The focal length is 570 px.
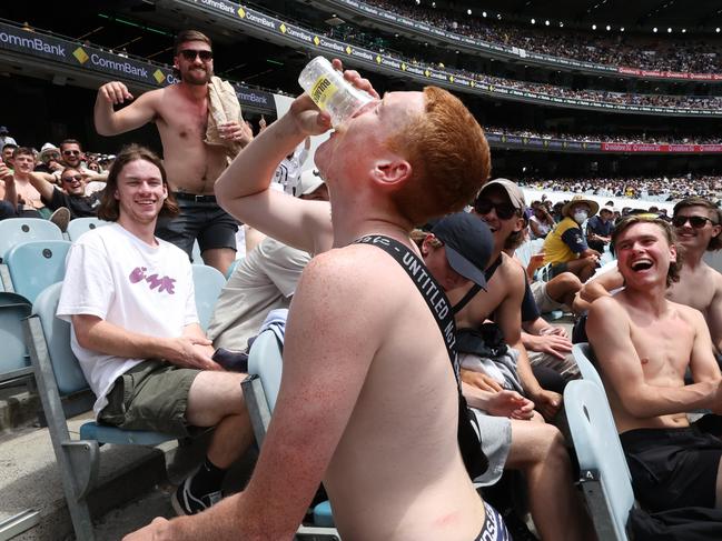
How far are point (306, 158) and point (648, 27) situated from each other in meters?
53.7

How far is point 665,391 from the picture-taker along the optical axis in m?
2.04

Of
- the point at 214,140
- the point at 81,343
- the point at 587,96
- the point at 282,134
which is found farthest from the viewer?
the point at 587,96

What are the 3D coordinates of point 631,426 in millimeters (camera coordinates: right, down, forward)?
(993, 572, 2111)

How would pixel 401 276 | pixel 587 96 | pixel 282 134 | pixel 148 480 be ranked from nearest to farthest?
pixel 401 276 < pixel 282 134 < pixel 148 480 < pixel 587 96

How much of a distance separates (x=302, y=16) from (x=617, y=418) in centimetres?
2968

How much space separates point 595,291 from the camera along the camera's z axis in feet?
10.4

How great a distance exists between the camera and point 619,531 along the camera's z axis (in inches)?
56.5

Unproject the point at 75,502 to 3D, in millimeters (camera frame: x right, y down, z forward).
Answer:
(-983, 800, 1976)

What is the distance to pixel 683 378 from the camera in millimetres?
2281

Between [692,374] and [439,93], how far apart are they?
1.91m

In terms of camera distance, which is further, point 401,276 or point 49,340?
point 49,340

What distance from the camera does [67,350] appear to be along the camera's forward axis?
218 cm

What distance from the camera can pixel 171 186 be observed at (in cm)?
361

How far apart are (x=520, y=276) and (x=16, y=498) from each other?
226cm

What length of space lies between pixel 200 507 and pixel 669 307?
2.01 m

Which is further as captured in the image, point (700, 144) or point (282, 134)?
point (700, 144)

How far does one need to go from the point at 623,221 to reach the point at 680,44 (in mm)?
55916

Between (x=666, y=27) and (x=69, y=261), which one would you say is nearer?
(x=69, y=261)

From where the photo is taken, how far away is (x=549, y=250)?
6.46m

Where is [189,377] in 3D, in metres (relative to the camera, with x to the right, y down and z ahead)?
(-0.62, 0.38, 2.07)

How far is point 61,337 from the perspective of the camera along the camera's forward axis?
7.12 ft

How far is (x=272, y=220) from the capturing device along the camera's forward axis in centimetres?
162
